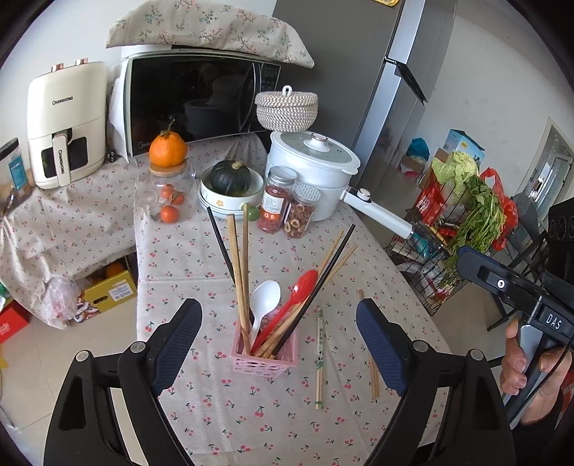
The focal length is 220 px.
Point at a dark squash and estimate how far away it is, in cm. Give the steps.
Location: (230, 177)
Edge pixels: (209, 174), (251, 181)
Span in the image = sqrt((251 - 209)^2 + (181 - 174)^2) = 43 px
Actual span ≈ 10.0 cm
Depth = focal length * actual span / span in the image = 220 * 10.0 / 43 = 51.2 cm
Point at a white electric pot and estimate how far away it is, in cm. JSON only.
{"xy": [321, 162], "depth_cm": 44.8}
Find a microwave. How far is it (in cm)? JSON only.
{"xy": [206, 91], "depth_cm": 45.0}
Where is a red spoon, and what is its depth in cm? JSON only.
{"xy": [304, 285], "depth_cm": 24.7}
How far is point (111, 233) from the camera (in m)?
0.497
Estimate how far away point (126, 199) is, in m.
0.502
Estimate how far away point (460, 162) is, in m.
0.388
